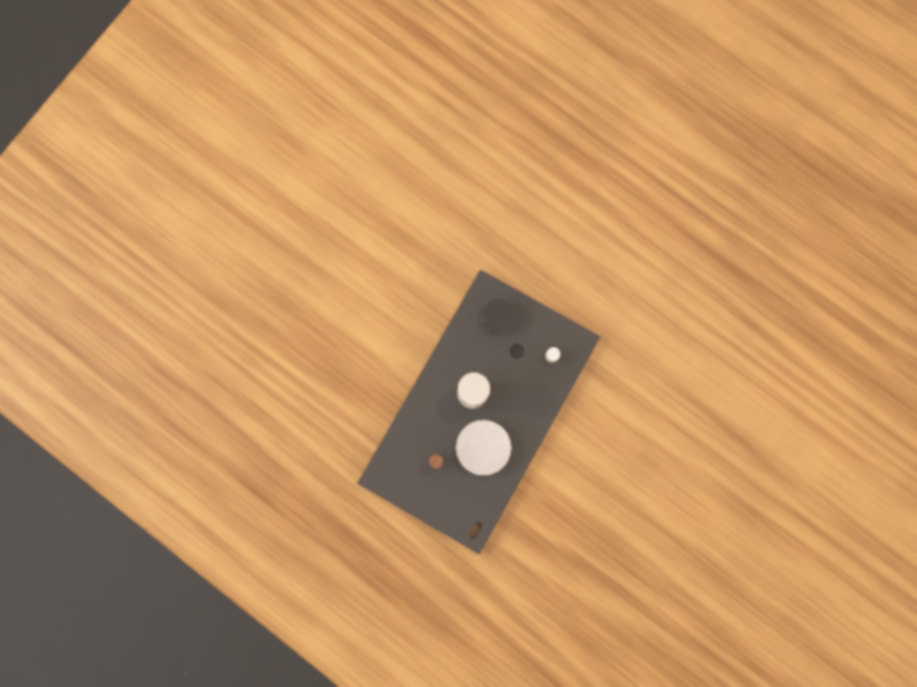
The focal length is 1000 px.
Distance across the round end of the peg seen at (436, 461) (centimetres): 0.9
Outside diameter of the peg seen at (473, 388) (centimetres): 2.0
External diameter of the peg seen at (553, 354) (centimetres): 0.8
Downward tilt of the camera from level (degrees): 84
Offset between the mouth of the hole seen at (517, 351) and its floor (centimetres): 0.5
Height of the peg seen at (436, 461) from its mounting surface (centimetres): 2.2
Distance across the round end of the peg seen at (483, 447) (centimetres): 3.6
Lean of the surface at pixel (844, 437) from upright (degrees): 90
